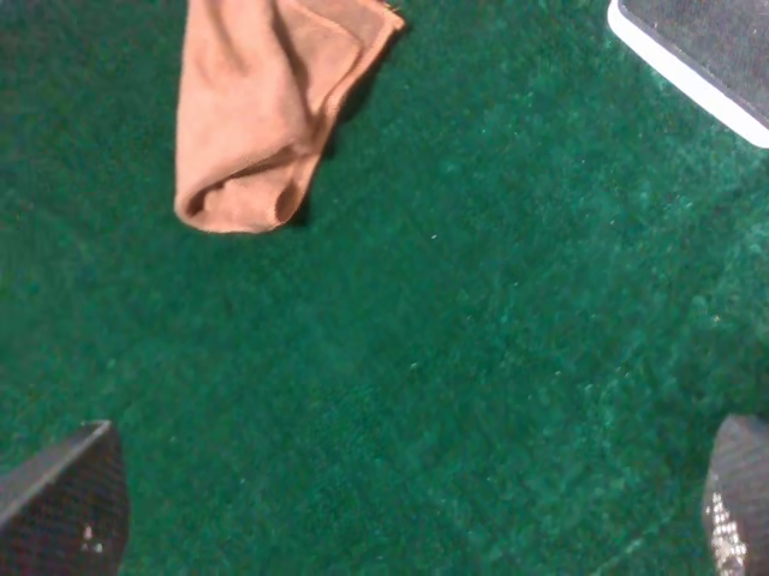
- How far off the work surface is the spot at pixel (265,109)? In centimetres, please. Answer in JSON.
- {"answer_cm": 4.0}
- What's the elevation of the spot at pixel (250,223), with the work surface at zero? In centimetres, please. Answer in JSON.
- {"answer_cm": 2.1}
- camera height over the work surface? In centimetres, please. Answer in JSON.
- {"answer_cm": 44.3}
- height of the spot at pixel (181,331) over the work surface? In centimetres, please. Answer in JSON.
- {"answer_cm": 0.0}
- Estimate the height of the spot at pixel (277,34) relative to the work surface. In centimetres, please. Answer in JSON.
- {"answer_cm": 3.5}
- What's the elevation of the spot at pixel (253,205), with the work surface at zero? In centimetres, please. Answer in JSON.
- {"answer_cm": 2.8}
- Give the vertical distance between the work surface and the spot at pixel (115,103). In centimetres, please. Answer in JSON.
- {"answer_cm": 0.0}
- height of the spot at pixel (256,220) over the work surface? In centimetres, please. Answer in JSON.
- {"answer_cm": 2.6}
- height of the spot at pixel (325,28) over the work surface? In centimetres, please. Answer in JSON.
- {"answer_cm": 2.1}
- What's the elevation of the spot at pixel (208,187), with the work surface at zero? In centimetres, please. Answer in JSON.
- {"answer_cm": 2.4}
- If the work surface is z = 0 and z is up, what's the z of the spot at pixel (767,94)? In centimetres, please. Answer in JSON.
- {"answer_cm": 2.9}
